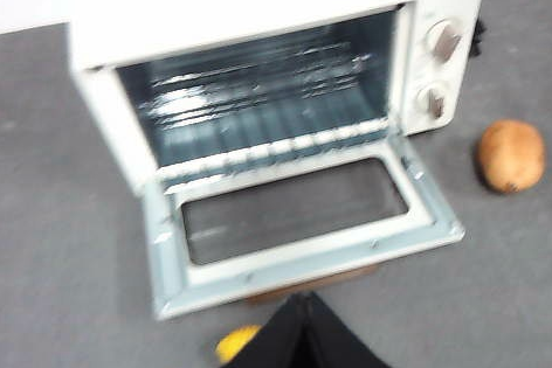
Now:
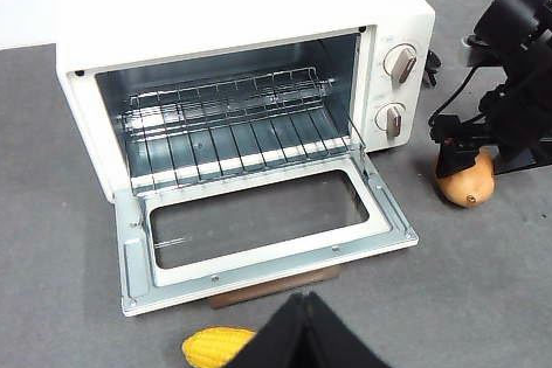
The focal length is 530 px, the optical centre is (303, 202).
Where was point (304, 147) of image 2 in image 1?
[338, 132]
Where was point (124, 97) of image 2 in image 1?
[148, 84]
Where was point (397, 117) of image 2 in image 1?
[439, 98]
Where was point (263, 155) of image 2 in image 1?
[295, 142]
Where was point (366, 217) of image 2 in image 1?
[406, 208]
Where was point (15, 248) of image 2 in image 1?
[47, 243]
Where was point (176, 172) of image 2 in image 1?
[203, 163]
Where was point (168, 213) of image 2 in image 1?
[199, 206]
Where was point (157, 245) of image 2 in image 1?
[189, 241]
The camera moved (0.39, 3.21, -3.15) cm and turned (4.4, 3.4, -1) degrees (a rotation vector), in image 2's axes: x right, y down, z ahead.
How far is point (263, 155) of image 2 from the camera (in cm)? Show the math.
Match in image 1: (295, 142)
Lens distortion: small
Without the rotation = (295, 142) rotated by (-4.4, -3.4, 1) degrees = (264, 182)
Disparity in y = 182 - 155 = 27 px
Pixels from centre = 182 - 202 = -20 px
Depth = (focal length × move down - pixels from centre × move ahead) / disparity = (530 × 3.21 - (-20) × (-3.15)) / 27 = (1701.3 - 63) / 27 = 1638.3 / 27 = 60.7 cm
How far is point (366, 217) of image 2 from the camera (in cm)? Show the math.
Match in image 1: (406, 208)
Lens distortion: small
Without the rotation = (406, 208) rotated by (-4.4, -3.4, 1) degrees = (374, 250)
Disparity in y = 250 - 217 = 33 px
Pixels from centre = 250 - 202 = 48 px
Depth = (focal length × move down - pixels from centre × move ahead) / disparity = (530 × 3.21 - 48 × (-3.15)) / 33 = (1701.3 - (-151.2)) / 33 = 1852.5 / 33 = 56.1 cm
